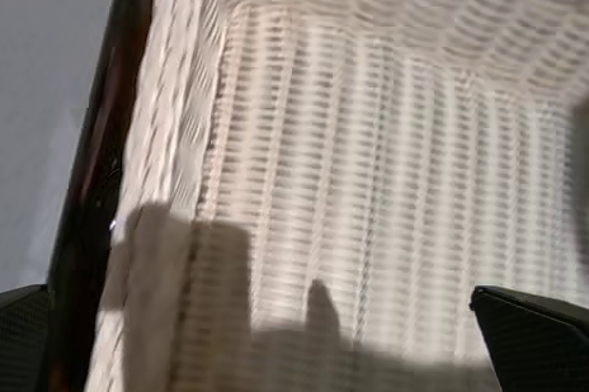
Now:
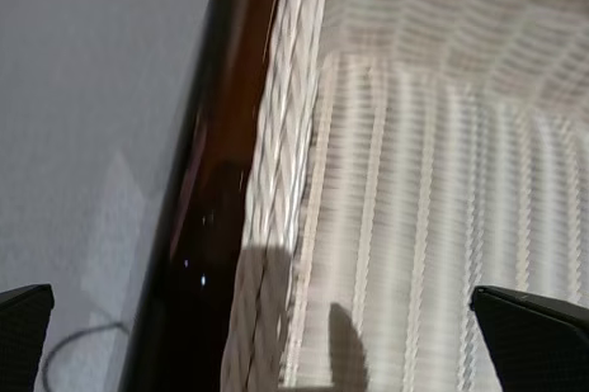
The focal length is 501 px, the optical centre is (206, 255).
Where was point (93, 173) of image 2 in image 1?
[44, 124]
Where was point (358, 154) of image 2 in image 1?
[264, 105]
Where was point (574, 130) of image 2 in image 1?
[477, 84]
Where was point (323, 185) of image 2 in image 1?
[228, 137]
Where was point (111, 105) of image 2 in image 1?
[62, 55]
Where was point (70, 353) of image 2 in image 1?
hidden
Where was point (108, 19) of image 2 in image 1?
out of view
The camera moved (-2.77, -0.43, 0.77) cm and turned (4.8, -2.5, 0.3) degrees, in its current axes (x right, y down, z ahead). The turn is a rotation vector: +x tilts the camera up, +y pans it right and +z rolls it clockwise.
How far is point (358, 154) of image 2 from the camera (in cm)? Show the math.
In image 1: (264, 105)
Lens distortion: small
With the camera's turn undone = (264, 105) rotated by (-4.8, 2.5, -0.3) degrees = (284, 149)
Parallax in x = 284 - 358 = -74 px
Pixels from centre = 284 - 206 = 78 px
Depth = (focal length · move right - pixels from centre · move ahead) / parallax = (501 · (-2.77) - 78 · 0.77) / (-74) = (-1387.77 - 60.06) / (-74) = -1447.83 / (-74) = 19.6 cm
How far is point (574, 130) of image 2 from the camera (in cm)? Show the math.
In image 1: (477, 84)
Lens distortion: too large to triangulate
Estimated depth ≈ 20.9 cm
